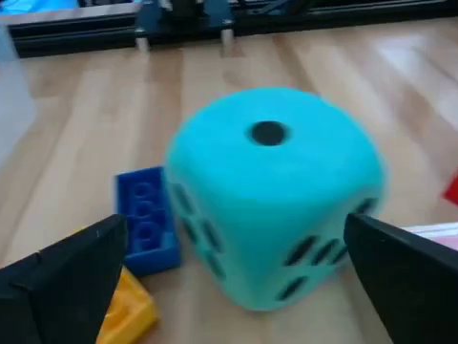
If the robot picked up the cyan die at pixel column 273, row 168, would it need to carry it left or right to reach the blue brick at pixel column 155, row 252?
Left.
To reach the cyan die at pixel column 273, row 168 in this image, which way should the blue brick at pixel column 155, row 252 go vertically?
Up.
